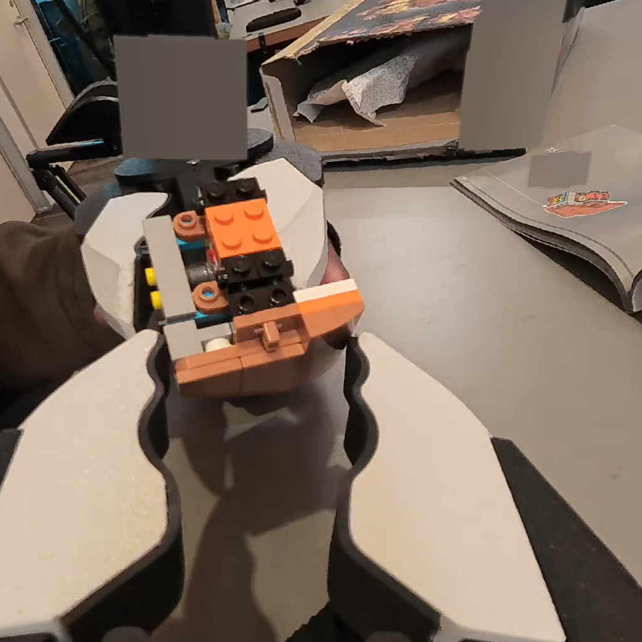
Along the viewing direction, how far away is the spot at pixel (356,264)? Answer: About 0.355 m.
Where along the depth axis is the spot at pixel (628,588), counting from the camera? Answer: 0.070 m, roughly.
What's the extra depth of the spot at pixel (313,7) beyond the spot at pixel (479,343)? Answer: Just about 1.550 m.
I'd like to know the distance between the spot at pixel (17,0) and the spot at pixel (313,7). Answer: It's about 2.834 m.
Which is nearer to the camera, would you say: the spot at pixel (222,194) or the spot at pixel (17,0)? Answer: The spot at pixel (222,194) is closest.
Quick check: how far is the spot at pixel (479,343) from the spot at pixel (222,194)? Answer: 0.181 m
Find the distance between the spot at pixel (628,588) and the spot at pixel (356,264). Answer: Around 0.294 m.
